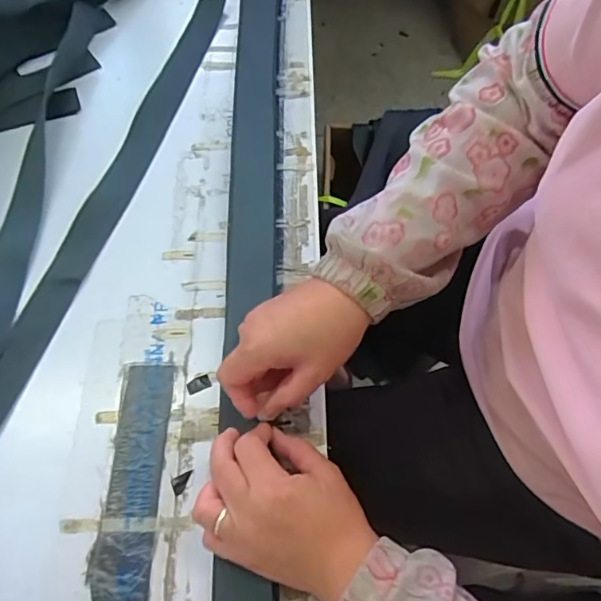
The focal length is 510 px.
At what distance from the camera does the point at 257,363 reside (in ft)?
1.148

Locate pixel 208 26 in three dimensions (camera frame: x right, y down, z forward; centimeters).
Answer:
(-11.6, -34.5, 64.7)

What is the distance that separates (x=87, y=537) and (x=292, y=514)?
181 mm

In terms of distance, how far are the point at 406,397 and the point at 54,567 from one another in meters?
0.341

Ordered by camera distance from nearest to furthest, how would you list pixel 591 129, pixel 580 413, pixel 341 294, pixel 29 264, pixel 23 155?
pixel 591 129
pixel 580 413
pixel 341 294
pixel 29 264
pixel 23 155

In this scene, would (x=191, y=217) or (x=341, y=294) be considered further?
(x=191, y=217)

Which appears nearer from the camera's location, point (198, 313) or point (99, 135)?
point (198, 313)

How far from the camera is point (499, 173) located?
0.351 meters

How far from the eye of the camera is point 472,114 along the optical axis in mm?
348

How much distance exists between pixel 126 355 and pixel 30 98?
334mm

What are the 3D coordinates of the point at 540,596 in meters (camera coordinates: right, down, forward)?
(0.267, 0.328, 0.556)

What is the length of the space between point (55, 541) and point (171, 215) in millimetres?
301

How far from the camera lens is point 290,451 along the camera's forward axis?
38.1cm

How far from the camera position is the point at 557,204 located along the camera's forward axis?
0.954 ft

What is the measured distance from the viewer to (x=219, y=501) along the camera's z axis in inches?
13.77

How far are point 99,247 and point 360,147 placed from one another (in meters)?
0.819

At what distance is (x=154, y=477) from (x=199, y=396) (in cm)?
7.1

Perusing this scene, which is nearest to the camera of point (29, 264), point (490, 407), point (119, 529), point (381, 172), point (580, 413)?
point (580, 413)

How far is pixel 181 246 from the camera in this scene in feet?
1.653

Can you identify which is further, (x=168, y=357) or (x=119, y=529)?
(x=168, y=357)

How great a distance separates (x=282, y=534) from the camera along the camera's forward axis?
1.080ft

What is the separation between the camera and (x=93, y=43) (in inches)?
24.38

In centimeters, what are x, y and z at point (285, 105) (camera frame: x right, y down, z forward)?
(-1.7, -22.1, 57.9)
